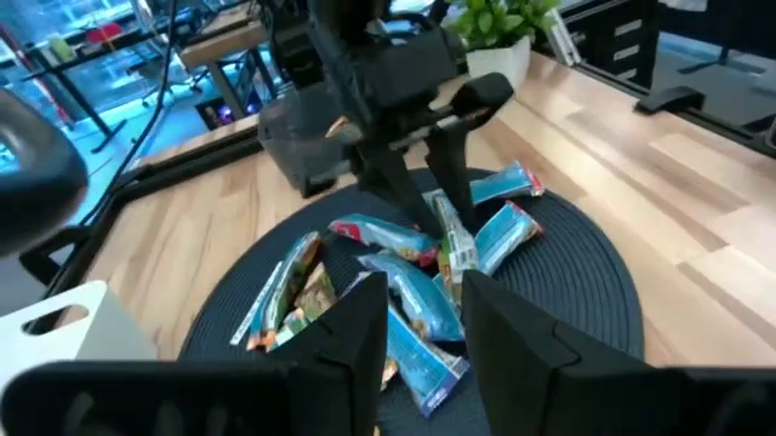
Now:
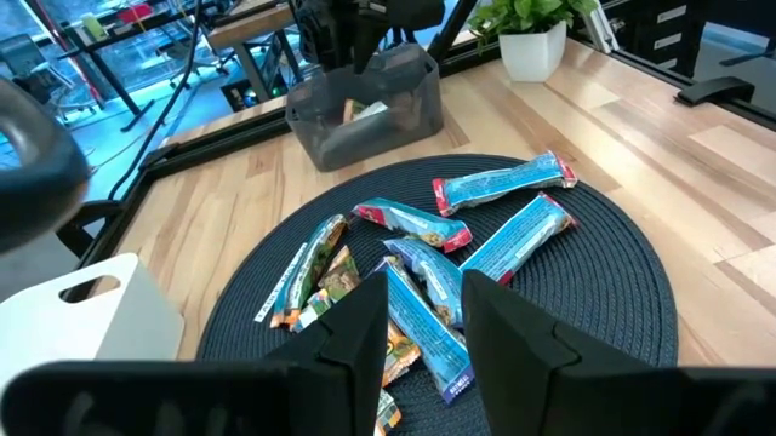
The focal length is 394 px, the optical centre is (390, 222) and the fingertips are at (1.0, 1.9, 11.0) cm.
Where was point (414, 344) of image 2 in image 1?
[391, 359]
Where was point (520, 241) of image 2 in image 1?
[490, 250]
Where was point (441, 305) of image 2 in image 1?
[416, 318]
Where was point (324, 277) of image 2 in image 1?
[300, 296]
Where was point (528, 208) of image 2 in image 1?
[496, 218]
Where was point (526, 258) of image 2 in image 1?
[497, 267]
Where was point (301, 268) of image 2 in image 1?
[276, 287]
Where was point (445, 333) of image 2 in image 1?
[421, 347]
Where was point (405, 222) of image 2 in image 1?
[381, 237]
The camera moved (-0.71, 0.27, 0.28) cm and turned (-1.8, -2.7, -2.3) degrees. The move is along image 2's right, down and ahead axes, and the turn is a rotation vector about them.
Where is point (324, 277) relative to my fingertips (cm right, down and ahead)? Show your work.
In image 1: (300, 296)
Lens distortion: small
Corrected for the turn = (300, 296) rotated by (1.8, 2.7, 2.3) degrees = (317, 279)
Shift in x = 317 - 324 = -7 px, too small to triangulate
Depth: about 35.3 cm
Right of the camera = (x - centre x) * depth / focal length = (324 - 390) * 35.3 / 394 = -5.9 cm
Down from the camera = (y - centre y) * depth / focal length = (277 - 222) * 35.3 / 394 = 4.9 cm
Offset = (right, down, depth) - fingertips = (-5.9, 4.9, 35.3) - (1.0, 1.9, 11.0) = (-6.9, 3.0, 24.3) cm
Between the fingers? no
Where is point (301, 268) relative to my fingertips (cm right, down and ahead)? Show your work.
In image 1: (276, 287)
Lens distortion: small
Corrected for the turn = (276, 287) rotated by (1.8, 2.7, 2.3) degrees = (294, 269)
Shift in x = 294 - 301 = -7 px, too small to triangulate
Depth: about 35.1 cm
Right of the camera = (x - centre x) * depth / focal length = (301 - 390) * 35.1 / 394 = -7.9 cm
Down from the camera = (y - centre y) * depth / focal length = (268 - 222) * 35.1 / 394 = 4.1 cm
Offset = (right, down, depth) - fingertips = (-7.9, 4.1, 35.1) - (1.0, 1.9, 11.0) = (-8.9, 2.2, 24.1) cm
Between the fingers? no
